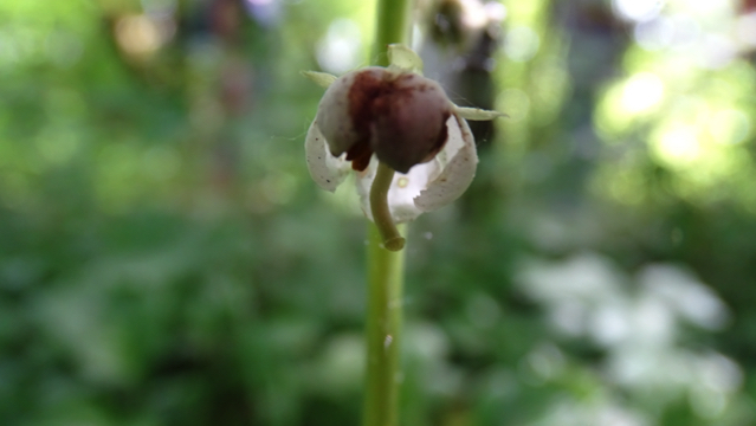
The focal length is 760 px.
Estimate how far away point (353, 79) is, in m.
0.042
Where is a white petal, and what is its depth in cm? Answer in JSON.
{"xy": [452, 169], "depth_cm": 4.5}
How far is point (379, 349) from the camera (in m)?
0.054
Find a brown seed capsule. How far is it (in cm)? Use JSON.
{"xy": [385, 117], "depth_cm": 4.1}
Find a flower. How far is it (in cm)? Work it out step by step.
Location: (394, 135)
Opposite edges: (304, 73), (475, 170)
Span in the image = √((475 - 304)² + (170 - 73)²) = 197 px
Real span ≈ 1.1 cm
Distance from the camera = focal length × real span / span in the image = 760 × 1.1 / 197 = 4.2 cm
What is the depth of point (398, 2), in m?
0.048
